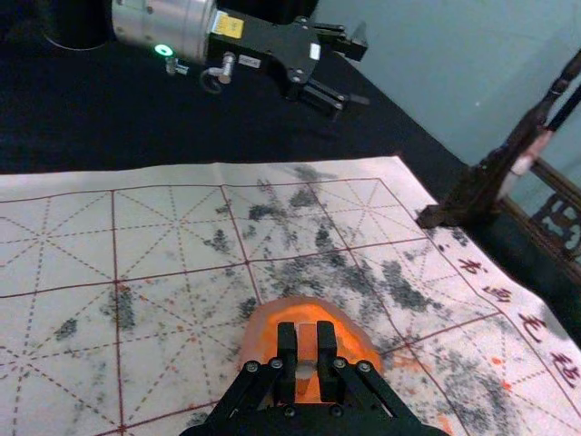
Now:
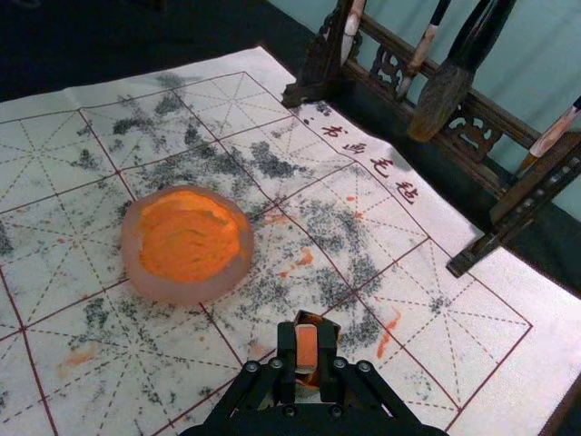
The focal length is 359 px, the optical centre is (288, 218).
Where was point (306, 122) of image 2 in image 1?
[441, 248]
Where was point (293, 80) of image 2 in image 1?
[430, 199]
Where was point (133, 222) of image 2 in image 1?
[258, 329]
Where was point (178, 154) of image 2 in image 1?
[307, 256]
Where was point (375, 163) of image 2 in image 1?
[524, 321]
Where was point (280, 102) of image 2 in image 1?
[415, 220]
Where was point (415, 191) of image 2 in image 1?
[575, 370]
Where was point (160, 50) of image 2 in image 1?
[301, 142]
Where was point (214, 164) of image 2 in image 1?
[343, 276]
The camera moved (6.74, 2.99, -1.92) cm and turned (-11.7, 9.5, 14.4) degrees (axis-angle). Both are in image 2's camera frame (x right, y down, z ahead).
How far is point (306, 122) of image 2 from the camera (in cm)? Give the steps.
Match in image 1: (441, 248)
Lens distortion: small
Without the rotation = (441, 248) rotated by (11.7, -9.5, -14.4) degrees = (370, 145)
Parallax in x = 370 - 306 = 64 px
Pixels from centre = 370 - 288 = 82 px
Depth = (focal length · move right - pixels from centre · move ahead) / parallax = (359 · 6.74 - 82 · (-1.92)) / 64 = (2419.66 - (-157.44)) / 64 = 2577.1 / 64 = 40.3 cm
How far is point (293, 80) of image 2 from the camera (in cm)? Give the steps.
Match in image 1: (430, 199)
Lens distortion: small
Without the rotation = (430, 199) rotated by (11.7, -9.5, -14.4) degrees = (351, 99)
Parallax in x = 351 - 293 = 58 px
Pixels from centre = 351 - 288 = 63 px
Depth = (focal length · move right - pixels from centre · move ahead) / parallax = (359 · 6.74 - 63 · (-1.92)) / 58 = (2419.66 - (-120.96)) / 58 = 2540.62 / 58 = 43.8 cm
